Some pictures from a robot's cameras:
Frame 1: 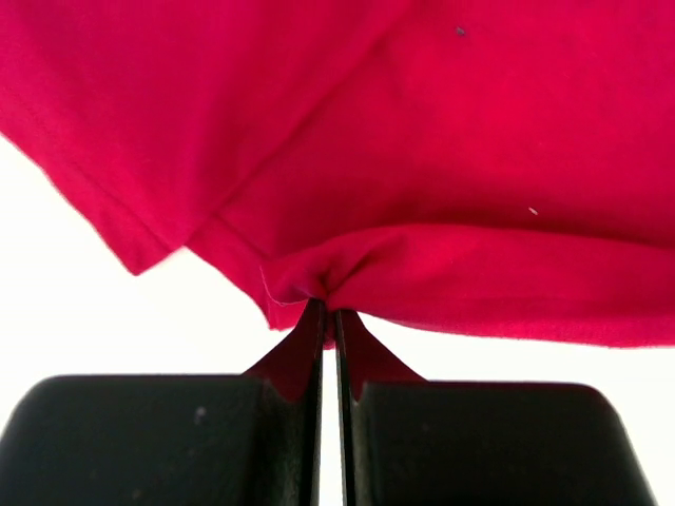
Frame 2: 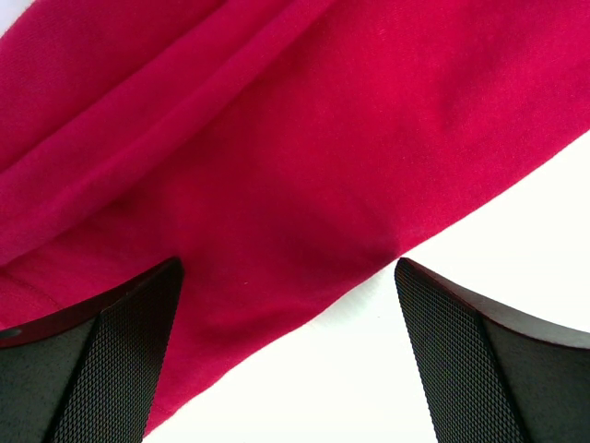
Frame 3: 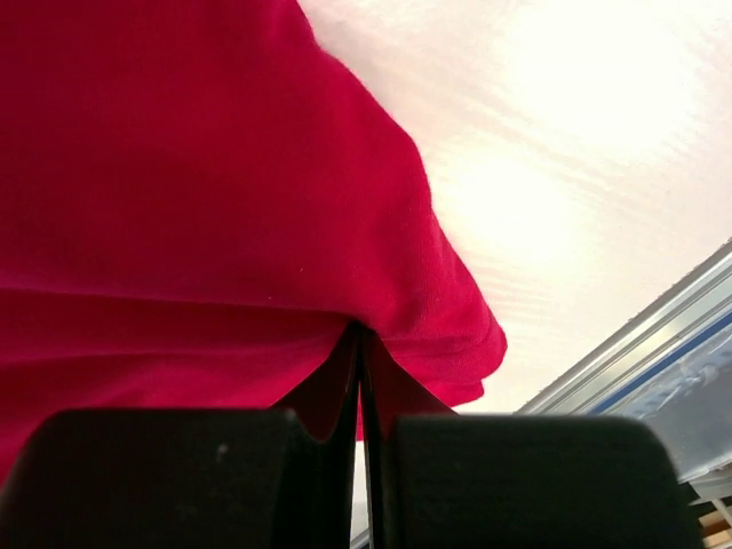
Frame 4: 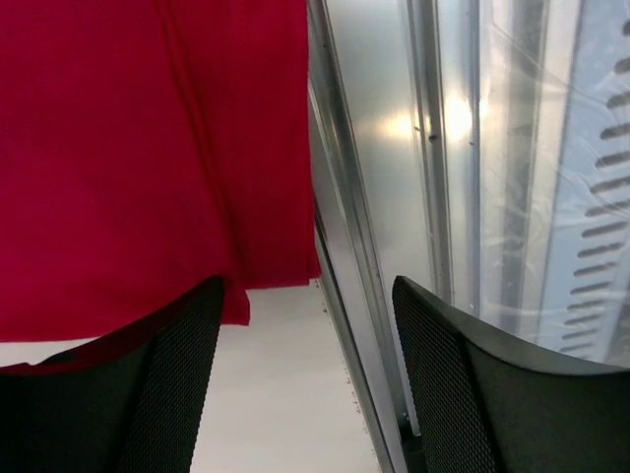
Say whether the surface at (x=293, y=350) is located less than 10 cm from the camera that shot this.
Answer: Nope.
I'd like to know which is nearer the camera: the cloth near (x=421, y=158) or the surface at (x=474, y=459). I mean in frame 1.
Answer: surface at (x=474, y=459)
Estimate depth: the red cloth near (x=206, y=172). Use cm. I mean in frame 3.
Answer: 9.9
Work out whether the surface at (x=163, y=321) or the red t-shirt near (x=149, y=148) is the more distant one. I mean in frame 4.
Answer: red t-shirt near (x=149, y=148)
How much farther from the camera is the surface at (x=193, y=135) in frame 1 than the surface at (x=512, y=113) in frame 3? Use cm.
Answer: 5.2
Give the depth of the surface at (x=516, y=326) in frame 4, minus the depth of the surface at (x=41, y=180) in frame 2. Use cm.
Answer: 5.8
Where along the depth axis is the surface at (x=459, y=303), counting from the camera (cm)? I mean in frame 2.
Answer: 9.9
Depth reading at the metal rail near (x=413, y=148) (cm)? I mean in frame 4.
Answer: 13.3
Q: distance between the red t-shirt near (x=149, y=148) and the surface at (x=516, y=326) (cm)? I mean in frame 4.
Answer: 17.8
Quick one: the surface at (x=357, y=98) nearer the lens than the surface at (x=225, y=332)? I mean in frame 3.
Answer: Yep.
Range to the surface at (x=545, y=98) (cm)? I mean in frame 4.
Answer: 12.1
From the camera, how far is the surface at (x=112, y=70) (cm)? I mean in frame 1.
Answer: 15.3
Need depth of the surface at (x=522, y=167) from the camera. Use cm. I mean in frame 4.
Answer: 13.5
